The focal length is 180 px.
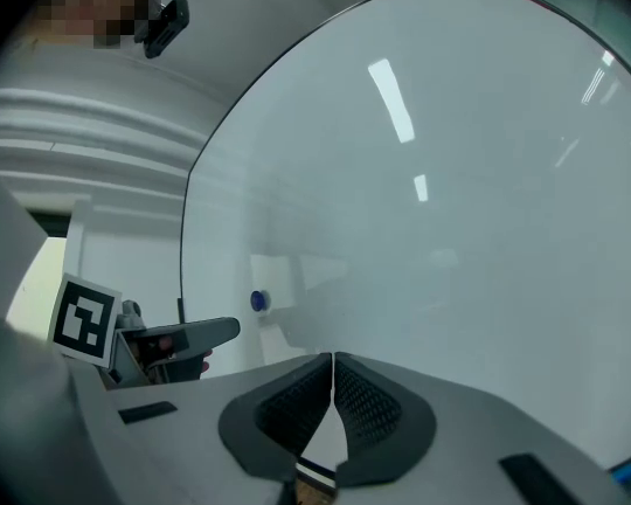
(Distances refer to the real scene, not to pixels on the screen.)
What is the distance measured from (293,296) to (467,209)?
0.191 meters

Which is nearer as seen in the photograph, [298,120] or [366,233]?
[366,233]

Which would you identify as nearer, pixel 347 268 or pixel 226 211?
pixel 347 268

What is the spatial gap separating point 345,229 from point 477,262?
116 millimetres

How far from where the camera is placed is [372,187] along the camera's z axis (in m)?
0.155

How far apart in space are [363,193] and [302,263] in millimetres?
100

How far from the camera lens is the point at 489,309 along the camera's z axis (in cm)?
8.6

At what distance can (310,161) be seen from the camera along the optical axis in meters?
0.211

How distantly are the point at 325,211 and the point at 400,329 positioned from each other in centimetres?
13.6

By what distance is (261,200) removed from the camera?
0.885 feet

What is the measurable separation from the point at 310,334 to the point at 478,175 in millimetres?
217

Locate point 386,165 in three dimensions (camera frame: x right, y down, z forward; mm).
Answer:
(64, -82, 148)

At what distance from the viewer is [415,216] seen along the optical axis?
0.128 metres

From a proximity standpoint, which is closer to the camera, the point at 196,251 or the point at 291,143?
the point at 291,143

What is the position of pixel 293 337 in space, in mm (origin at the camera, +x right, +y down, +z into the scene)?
(-27, 101, 198)

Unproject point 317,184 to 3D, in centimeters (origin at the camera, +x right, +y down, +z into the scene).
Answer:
(0.1, -7.9, 19.9)

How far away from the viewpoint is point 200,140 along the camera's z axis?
2.892ft

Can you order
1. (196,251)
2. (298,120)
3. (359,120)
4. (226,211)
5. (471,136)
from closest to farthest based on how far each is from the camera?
(471,136)
(359,120)
(298,120)
(226,211)
(196,251)

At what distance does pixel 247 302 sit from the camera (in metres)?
0.268

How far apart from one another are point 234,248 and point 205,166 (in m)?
0.455

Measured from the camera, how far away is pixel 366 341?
0.142 m

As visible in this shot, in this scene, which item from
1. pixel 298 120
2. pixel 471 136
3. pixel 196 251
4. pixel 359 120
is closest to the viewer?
pixel 471 136

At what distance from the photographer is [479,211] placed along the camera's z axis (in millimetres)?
97
